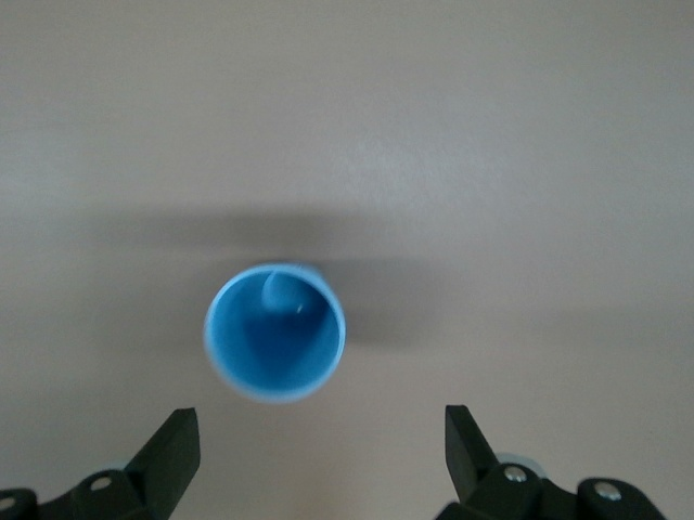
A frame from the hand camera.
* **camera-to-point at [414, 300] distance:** 35.1cm
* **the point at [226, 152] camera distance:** 33.1cm
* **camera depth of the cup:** 33.6cm
